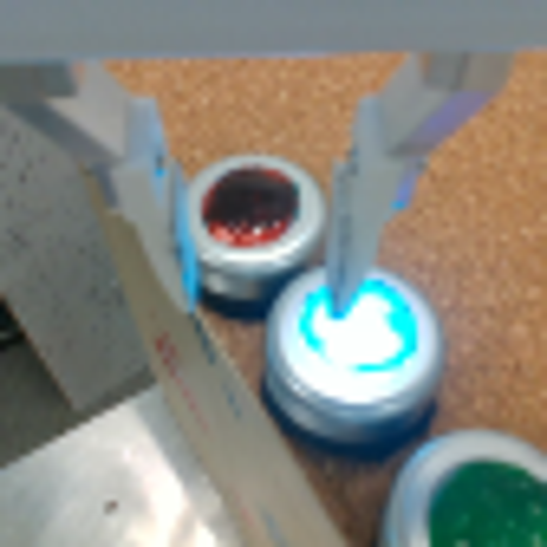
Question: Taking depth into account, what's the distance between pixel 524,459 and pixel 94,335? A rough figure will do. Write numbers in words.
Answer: One hundred forty centimetres.

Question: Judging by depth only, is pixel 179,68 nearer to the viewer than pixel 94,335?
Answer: Yes.

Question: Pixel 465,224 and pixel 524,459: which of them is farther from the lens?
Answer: Pixel 465,224.

